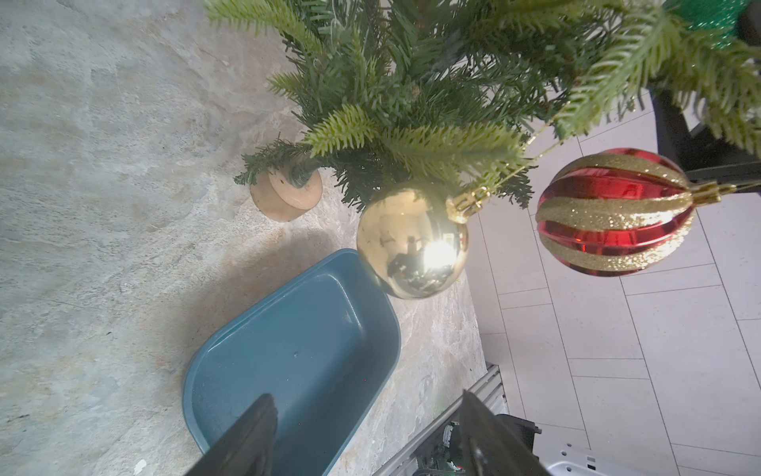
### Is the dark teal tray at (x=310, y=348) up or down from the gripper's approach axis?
down

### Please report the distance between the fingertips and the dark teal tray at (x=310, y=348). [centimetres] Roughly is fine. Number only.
26

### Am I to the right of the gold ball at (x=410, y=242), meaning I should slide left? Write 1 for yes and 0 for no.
0

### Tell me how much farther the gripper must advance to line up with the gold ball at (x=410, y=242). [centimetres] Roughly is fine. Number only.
5

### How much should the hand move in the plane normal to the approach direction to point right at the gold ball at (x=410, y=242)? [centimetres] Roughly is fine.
right by 2, up by 4

